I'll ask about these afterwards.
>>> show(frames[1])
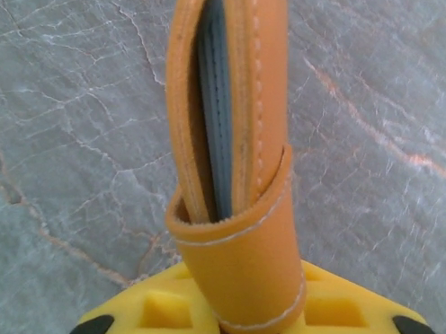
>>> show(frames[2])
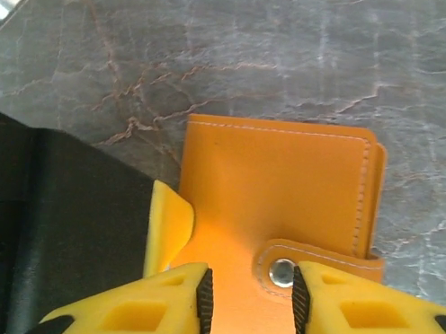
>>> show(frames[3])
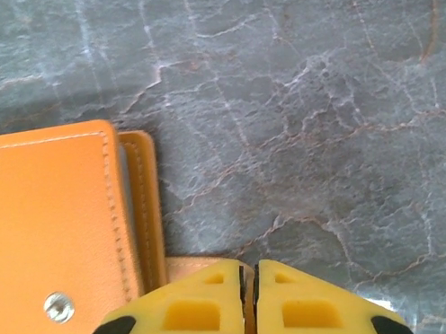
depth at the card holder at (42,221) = 0.109 meters.
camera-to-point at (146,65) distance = 0.110 meters.
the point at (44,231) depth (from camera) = 0.109 meters.
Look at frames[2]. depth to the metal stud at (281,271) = 0.127 meters.
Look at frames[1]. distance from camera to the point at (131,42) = 0.188 meters.
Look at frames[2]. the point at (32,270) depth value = 0.091 meters.
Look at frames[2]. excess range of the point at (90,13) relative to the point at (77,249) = 0.065 meters.
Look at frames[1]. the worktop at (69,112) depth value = 0.160 meters.
